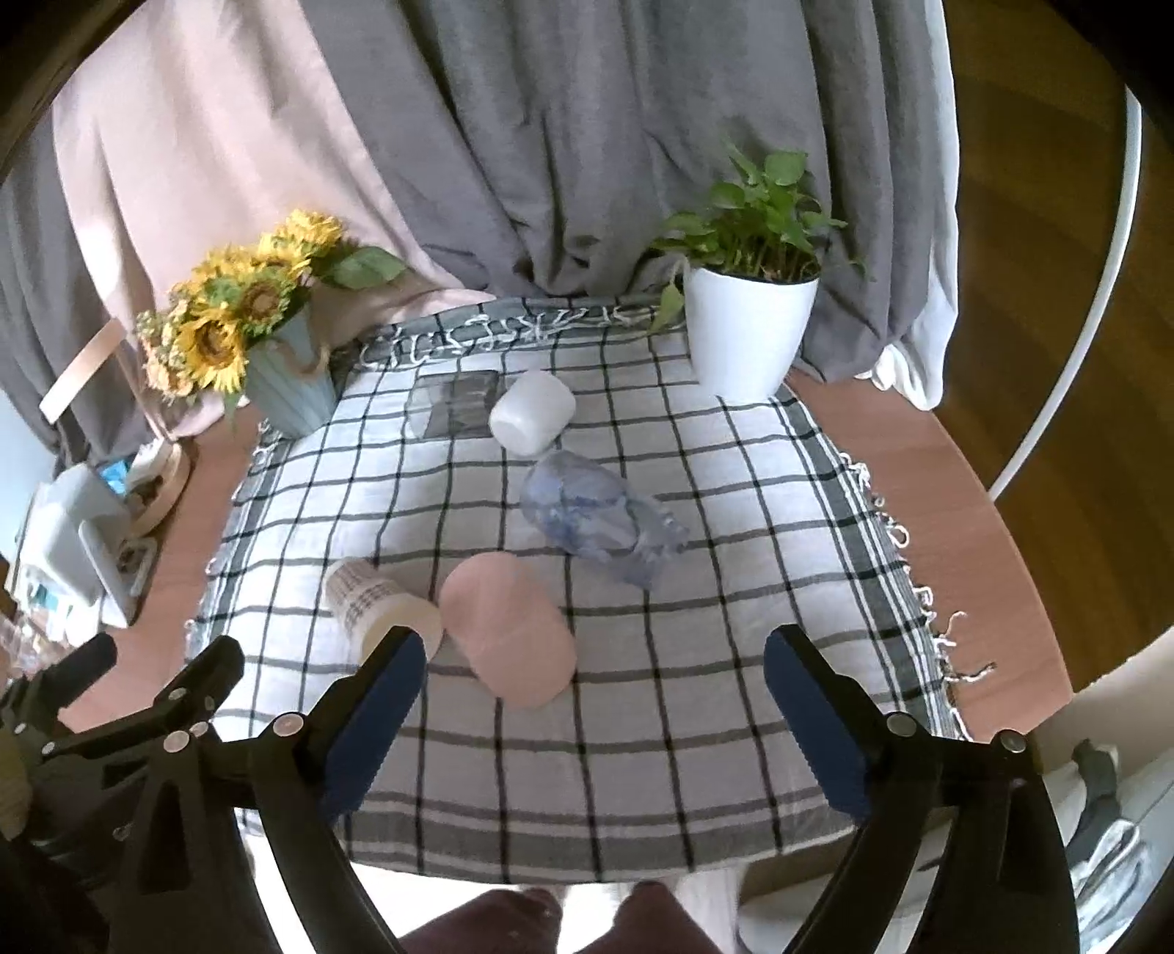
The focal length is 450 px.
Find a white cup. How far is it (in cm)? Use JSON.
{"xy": [536, 409], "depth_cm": 40.6}
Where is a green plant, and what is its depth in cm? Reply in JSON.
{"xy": [748, 240], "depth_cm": 37.3}
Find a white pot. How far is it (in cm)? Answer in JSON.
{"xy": [748, 326], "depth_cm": 38.8}
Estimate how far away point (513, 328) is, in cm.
56.6
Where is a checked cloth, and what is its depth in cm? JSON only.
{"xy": [666, 763], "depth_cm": 26.1}
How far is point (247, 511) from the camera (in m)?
0.428
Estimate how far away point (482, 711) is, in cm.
29.2
